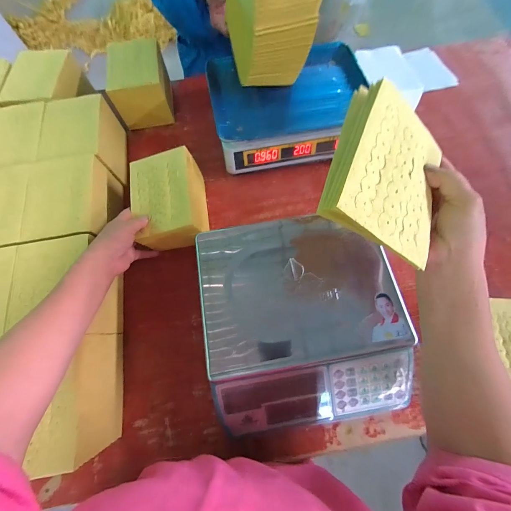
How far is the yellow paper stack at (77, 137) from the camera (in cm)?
52.8
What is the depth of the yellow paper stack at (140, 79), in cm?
59.1
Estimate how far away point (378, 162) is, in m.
0.232
